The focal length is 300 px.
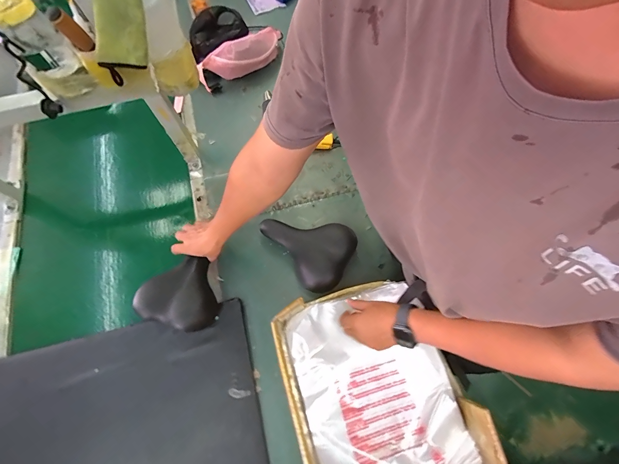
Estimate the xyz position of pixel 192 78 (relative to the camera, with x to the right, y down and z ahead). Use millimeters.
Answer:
(-269, -353, 683)

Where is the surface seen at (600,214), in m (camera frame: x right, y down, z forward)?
(0.182, -0.011, 0.187)

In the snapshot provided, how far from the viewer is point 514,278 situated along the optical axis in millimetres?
278

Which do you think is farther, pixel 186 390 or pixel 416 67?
pixel 186 390

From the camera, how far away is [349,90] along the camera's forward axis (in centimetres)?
30.1

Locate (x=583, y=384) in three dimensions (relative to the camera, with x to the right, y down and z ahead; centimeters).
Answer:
(29.2, 16.3, 31.8)

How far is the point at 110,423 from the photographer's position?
63.4cm

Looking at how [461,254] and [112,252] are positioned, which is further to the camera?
[112,252]

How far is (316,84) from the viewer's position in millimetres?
323

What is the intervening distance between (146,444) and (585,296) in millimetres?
793

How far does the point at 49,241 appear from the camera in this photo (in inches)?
40.54

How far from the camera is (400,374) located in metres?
0.64

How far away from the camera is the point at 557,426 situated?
123.6cm

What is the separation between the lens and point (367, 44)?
0.846ft

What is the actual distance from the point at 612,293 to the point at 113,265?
53.50 inches

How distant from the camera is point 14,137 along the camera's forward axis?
96.2cm

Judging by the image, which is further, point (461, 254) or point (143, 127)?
point (143, 127)

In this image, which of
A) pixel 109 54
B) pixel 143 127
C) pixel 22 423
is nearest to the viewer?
pixel 109 54

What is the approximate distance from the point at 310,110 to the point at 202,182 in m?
0.64

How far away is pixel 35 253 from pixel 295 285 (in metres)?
0.88

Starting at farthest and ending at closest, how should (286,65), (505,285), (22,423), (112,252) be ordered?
1. (112,252)
2. (22,423)
3. (286,65)
4. (505,285)

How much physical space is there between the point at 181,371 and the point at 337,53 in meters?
0.72

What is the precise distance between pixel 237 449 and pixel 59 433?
0.36 meters
